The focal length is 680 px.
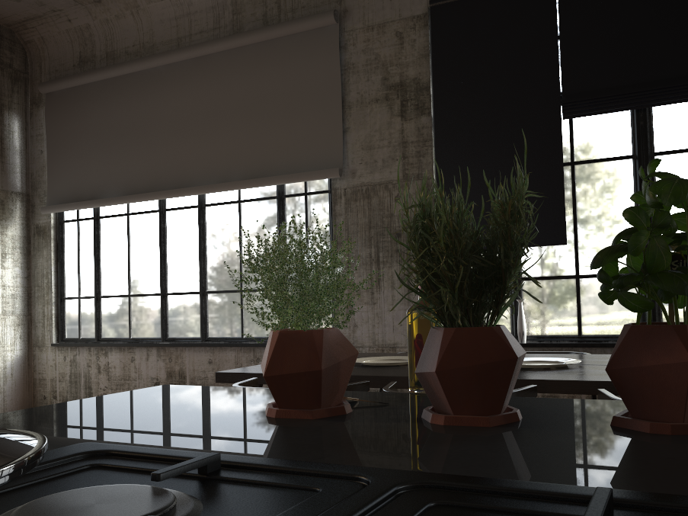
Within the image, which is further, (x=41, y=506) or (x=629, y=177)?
(x=629, y=177)

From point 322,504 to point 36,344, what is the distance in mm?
9645

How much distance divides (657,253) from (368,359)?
160 inches

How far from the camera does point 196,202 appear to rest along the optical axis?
26.7 feet

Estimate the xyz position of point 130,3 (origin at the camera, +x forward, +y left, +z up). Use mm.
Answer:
(8407, 2622, 3125)

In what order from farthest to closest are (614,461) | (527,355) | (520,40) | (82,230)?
1. (82,230)
2. (520,40)
3. (527,355)
4. (614,461)

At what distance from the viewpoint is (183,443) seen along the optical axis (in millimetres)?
753

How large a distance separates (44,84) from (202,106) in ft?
8.50

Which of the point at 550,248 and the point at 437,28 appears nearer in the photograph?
the point at 550,248

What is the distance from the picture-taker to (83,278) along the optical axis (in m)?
8.94

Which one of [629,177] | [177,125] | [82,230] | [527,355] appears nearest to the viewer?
[527,355]

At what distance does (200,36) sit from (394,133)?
9.40ft

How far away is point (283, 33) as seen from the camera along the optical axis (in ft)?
24.3

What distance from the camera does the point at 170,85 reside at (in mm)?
8207

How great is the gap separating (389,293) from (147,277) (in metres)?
3.33

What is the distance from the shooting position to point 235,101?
7787 mm

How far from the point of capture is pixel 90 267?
8.89 meters

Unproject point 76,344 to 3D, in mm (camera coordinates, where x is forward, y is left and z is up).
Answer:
(8732, 3465, -1126)

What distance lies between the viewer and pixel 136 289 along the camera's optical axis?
8513mm

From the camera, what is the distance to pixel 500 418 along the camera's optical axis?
814 millimetres

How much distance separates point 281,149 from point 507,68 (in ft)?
8.30

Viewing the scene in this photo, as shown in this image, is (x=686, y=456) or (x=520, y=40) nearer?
(x=686, y=456)

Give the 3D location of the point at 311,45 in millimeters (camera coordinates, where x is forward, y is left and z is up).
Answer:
(7333, 352, 2283)
